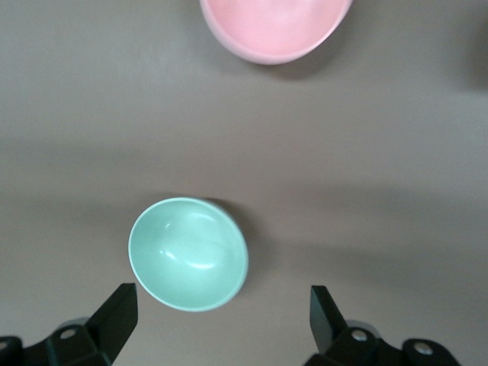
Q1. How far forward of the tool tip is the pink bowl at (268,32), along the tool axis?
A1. About 0.160 meters.

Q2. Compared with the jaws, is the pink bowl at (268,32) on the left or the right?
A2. Right.

